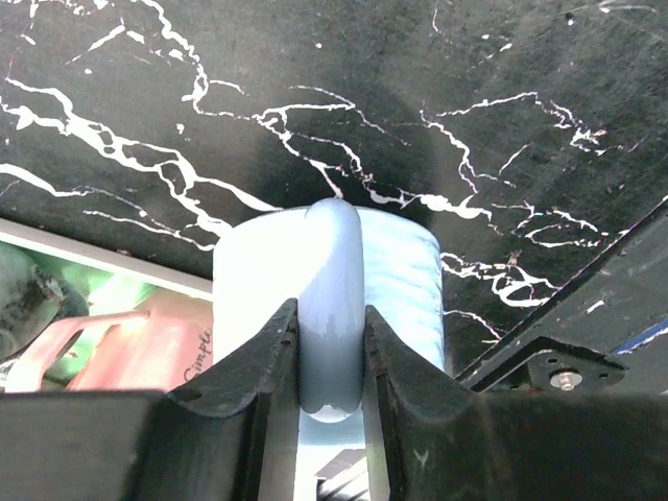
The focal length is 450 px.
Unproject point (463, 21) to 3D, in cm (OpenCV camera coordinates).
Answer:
(4.4, -7.7, 15.1)

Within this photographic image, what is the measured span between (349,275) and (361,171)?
0.092 m

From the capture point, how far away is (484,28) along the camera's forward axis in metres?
0.152

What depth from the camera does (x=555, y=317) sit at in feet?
0.876

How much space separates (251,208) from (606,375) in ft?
0.857

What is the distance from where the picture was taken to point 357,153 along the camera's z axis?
0.194 m

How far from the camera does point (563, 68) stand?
15.9 centimetres

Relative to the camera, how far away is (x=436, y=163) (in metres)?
0.193

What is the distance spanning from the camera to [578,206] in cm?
20.2

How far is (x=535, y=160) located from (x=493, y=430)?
179 millimetres

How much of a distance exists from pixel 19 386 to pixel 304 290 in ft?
0.424

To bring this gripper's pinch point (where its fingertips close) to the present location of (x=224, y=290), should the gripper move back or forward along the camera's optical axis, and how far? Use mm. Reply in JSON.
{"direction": "forward", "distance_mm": 26}

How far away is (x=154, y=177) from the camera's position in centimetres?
21.3

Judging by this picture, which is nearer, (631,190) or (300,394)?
(300,394)

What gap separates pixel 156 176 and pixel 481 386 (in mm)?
260

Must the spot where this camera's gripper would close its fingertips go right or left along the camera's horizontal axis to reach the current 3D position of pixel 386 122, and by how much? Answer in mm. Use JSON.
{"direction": "right", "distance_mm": 22}

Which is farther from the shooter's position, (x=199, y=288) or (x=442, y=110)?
(x=199, y=288)

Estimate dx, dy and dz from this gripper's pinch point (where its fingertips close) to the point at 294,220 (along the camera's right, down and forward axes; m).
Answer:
(-0.013, -0.030, 0.017)

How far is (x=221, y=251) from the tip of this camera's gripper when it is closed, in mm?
54

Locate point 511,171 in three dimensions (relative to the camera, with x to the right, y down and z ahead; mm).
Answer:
(76, -34, 192)

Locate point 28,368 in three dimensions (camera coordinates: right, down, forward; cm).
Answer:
(-11.8, 4.6, 17.3)

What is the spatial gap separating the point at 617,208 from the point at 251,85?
0.168 metres

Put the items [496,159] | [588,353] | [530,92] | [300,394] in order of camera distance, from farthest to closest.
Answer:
[588,353]
[496,159]
[530,92]
[300,394]

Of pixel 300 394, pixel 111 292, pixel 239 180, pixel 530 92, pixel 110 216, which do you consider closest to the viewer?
pixel 300 394

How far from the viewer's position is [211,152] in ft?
0.657

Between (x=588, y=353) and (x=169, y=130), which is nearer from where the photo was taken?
(x=169, y=130)

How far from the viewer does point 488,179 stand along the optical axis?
0.644 feet
